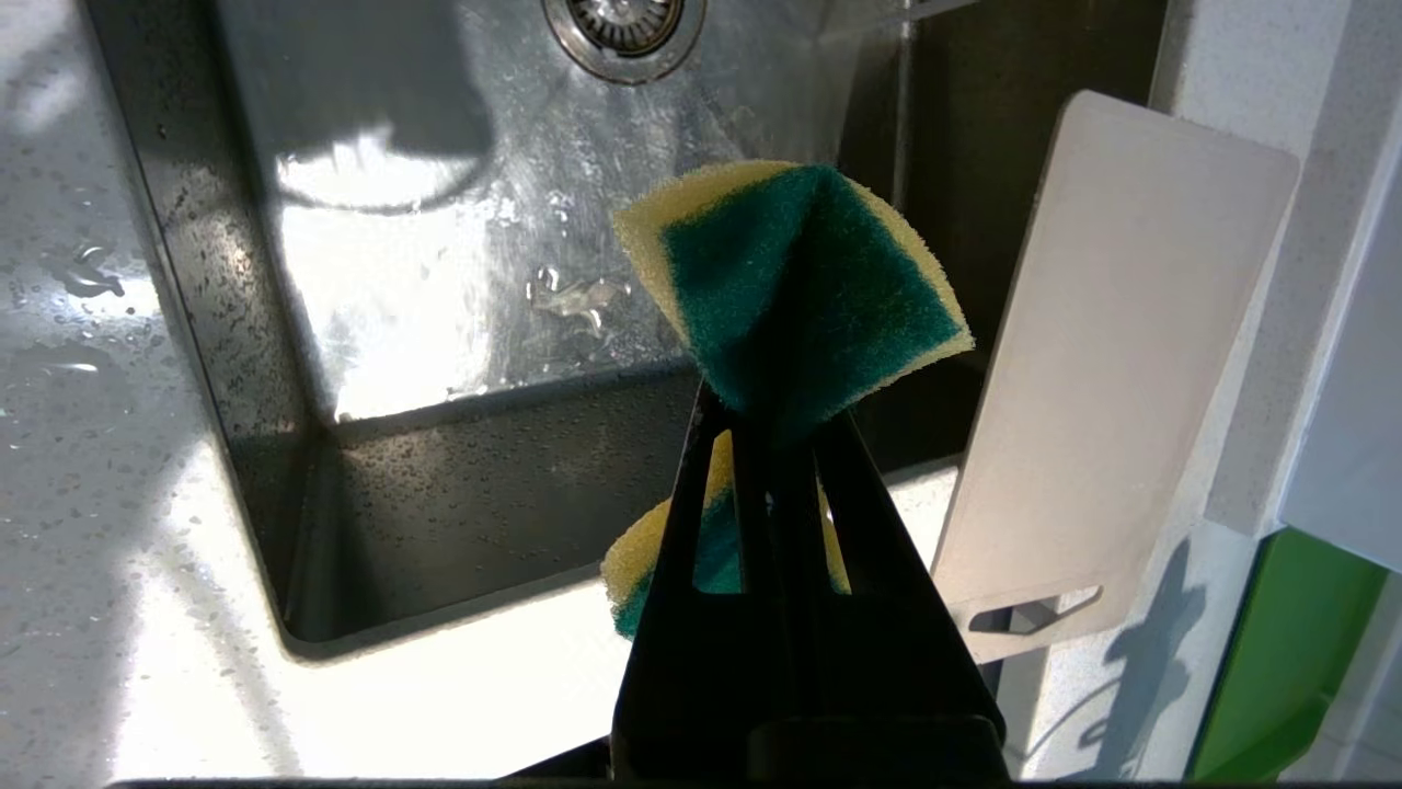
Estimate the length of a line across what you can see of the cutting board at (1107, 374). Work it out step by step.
Physical span ≈ 36.8 cm
Edges: (1020, 651), (1186, 123)
Apparent span = √((1186 − 1020)² + (651 − 123)²) = 553 px
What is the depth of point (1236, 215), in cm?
45.6
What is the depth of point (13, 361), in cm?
21.8
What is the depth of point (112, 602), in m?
0.25
